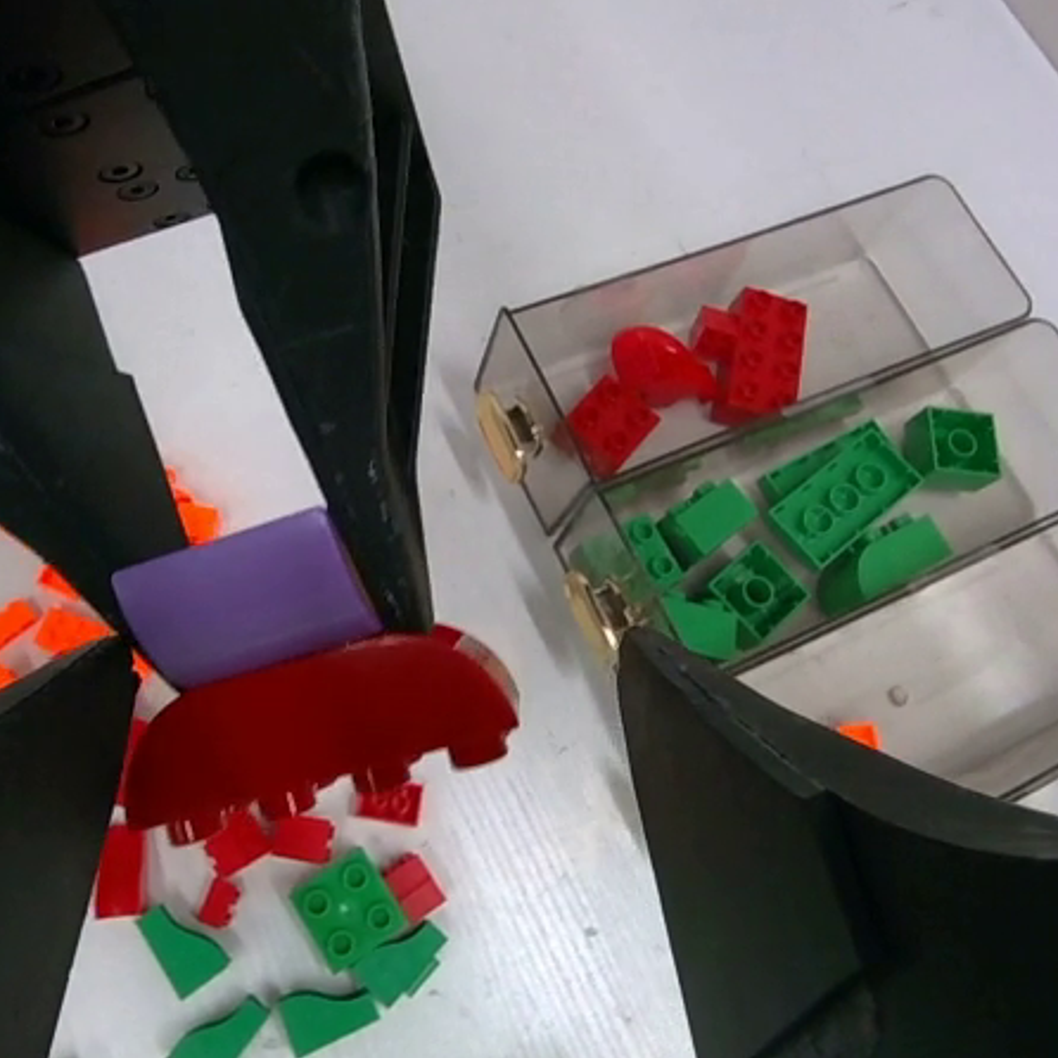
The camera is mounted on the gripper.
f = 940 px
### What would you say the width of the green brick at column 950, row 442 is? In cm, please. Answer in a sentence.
For the green brick at column 950, row 442, the width is 4.0 cm.

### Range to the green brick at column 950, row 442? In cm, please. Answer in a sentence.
In this image, the depth of the green brick at column 950, row 442 is roughly 41.8 cm.

